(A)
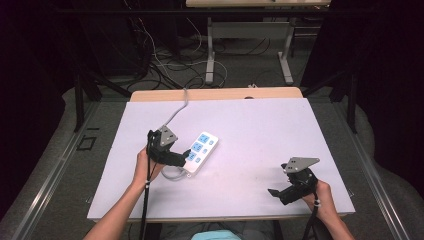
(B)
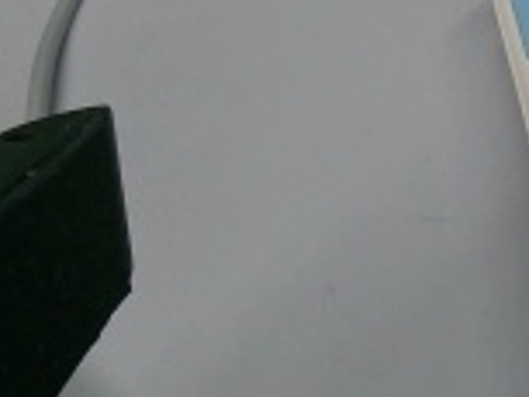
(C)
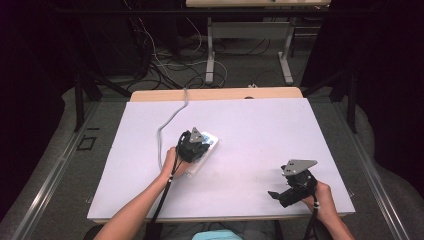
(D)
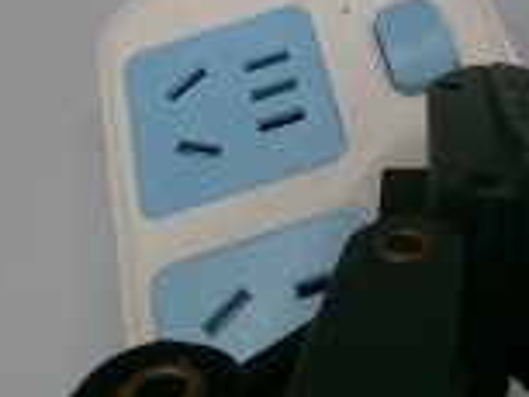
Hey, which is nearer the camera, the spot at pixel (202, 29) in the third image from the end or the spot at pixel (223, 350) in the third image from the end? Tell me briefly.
The spot at pixel (223, 350) in the third image from the end.

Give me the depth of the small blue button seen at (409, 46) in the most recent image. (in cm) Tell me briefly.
12.4 cm from the camera.

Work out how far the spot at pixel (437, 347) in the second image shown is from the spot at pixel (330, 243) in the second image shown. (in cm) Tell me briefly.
Looks like 4.5 cm.

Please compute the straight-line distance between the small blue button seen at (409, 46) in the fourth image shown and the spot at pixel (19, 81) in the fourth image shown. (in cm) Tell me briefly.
My estimate is 10.0 cm.

